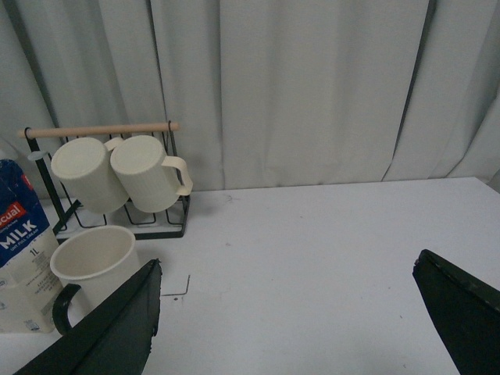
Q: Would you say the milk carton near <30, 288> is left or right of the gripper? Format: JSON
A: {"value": "left"}
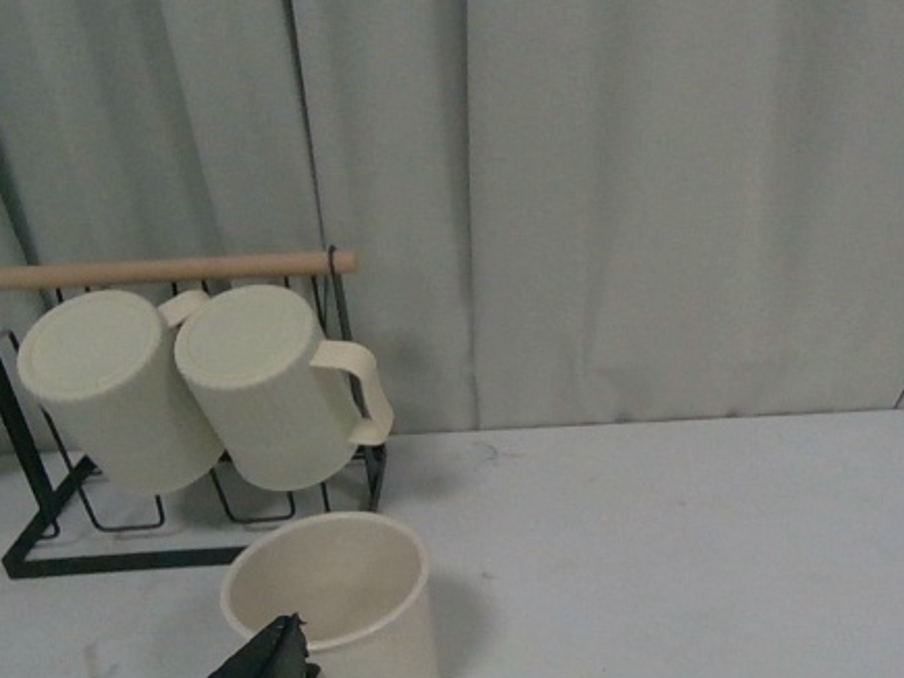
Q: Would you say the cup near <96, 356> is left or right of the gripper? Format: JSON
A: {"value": "left"}
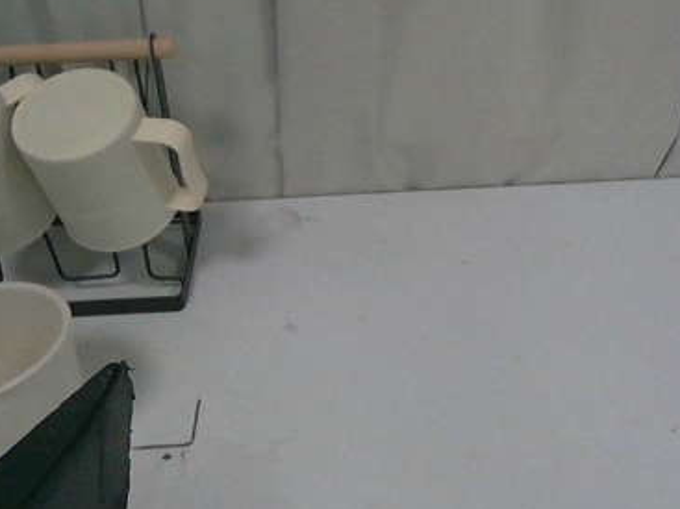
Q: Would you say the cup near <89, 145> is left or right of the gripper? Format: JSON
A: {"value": "left"}
